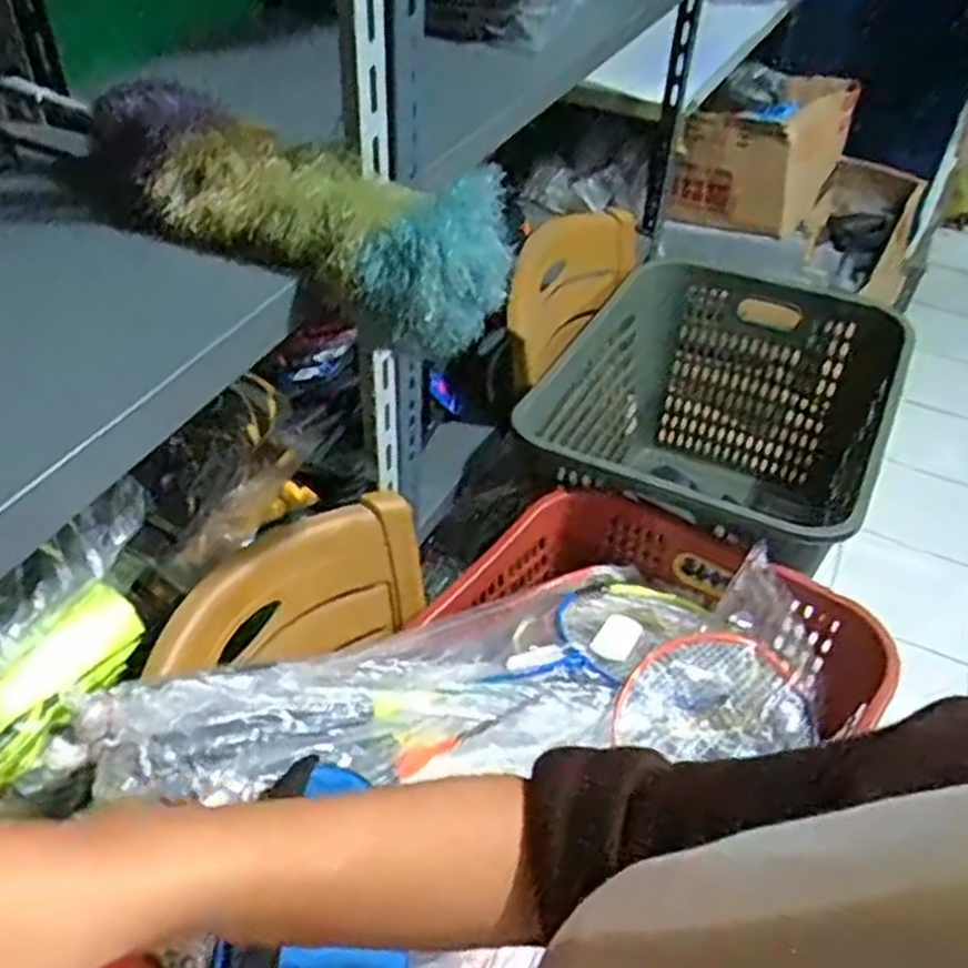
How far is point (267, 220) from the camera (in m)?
0.60
